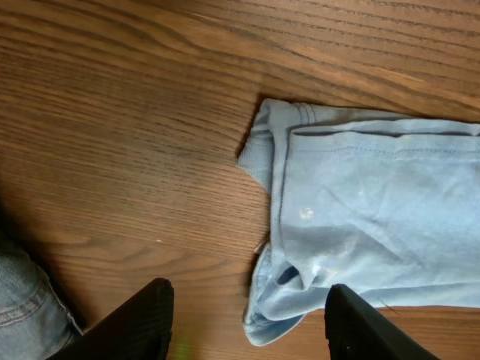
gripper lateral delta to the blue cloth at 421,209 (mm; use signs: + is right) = 120
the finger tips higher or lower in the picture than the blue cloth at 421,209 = lower
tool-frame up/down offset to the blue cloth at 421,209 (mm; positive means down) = 46
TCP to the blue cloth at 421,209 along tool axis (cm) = 13
